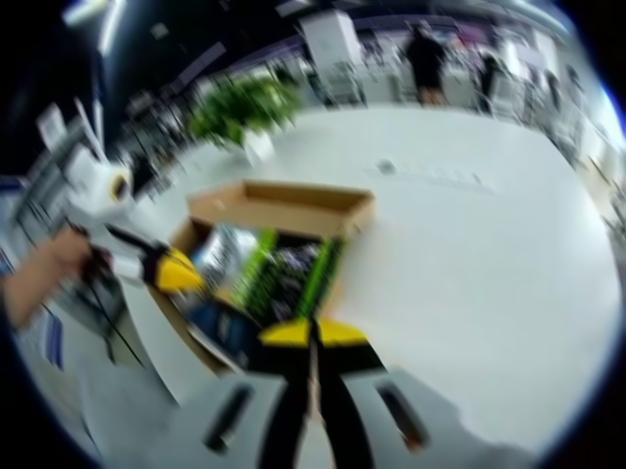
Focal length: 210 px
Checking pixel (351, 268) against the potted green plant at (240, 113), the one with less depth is pixel (351, 268).
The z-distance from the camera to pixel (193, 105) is 463.9 cm.
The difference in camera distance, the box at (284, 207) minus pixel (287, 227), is 7.5 cm.
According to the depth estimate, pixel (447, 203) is 30.8 cm from the camera.
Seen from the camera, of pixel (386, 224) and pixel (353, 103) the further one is pixel (353, 103).
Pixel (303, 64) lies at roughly 432.5 cm from the camera.
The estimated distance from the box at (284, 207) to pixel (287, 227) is 8.5 cm.
